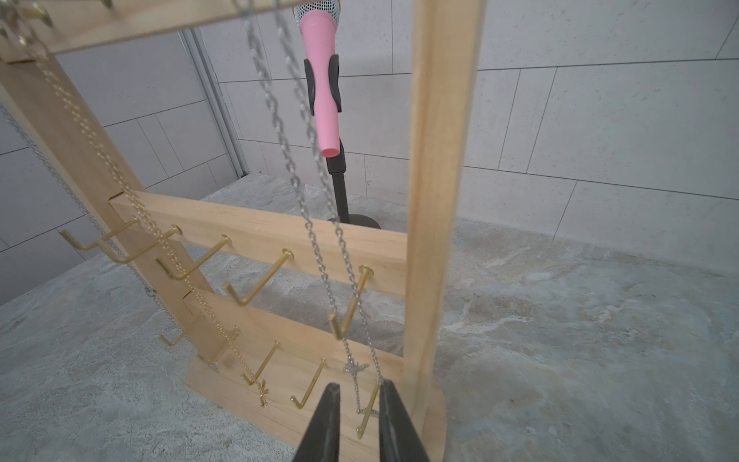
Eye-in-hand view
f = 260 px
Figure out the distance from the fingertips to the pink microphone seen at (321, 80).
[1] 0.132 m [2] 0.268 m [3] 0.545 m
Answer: 2
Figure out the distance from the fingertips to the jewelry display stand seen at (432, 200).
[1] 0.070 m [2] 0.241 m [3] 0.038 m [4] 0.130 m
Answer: 1
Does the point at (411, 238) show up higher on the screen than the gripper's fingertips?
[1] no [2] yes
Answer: 2
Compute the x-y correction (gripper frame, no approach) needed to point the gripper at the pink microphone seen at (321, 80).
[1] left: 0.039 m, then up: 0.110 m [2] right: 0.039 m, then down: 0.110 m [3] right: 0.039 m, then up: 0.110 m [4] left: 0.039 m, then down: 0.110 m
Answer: 1
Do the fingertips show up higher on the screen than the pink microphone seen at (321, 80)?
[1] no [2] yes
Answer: 1
